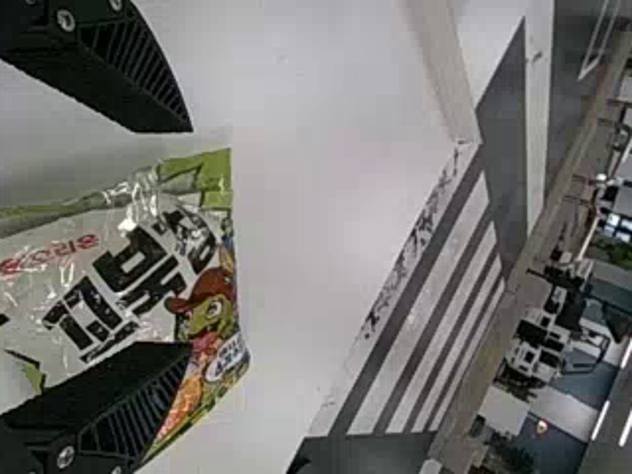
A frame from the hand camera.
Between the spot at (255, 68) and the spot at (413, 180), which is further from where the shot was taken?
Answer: I think the spot at (413, 180).
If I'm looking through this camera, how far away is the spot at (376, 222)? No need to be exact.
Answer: I'd estimate 58 centimetres.
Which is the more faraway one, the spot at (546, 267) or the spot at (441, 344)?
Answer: The spot at (546, 267), I'd say.
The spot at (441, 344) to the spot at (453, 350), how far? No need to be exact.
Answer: Close to 65 centimetres.
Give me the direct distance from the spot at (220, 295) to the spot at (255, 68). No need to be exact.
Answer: 18 centimetres or so.
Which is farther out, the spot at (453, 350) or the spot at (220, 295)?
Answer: The more distant is the spot at (453, 350).
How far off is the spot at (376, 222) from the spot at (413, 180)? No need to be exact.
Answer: Straight line: 10 centimetres.
